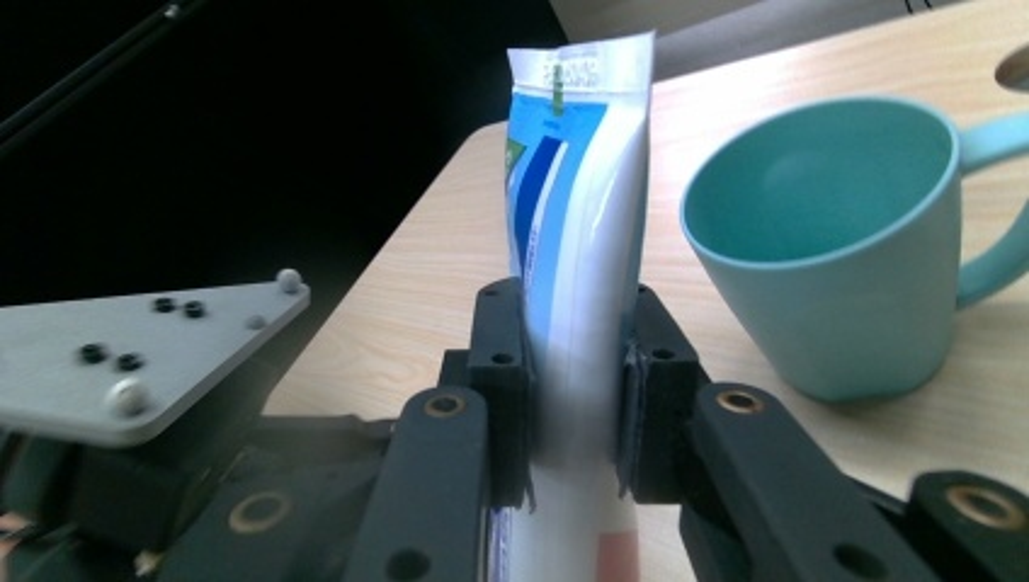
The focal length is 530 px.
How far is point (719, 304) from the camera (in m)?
0.296
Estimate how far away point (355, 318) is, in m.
0.546
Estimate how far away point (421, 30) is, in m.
1.489
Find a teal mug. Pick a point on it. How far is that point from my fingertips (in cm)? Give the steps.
Where the fingertips would meet: at (555, 321), depth ≈ 11.2 cm
Teal mug: at (819, 219), depth ≈ 23.5 cm
Forward = object depth - fingertip depth = 23.5 - 11.2 = 12.3 cm
Right of the fingertips ≈ 12.8 cm
Down from the fingertips ≈ -3.8 cm
Total distance = sqrt(forward^2 + right^2 + down^2) = sqrt(12.3^2 + 12.8^2 + (-3.8)^2) = 18.2 cm
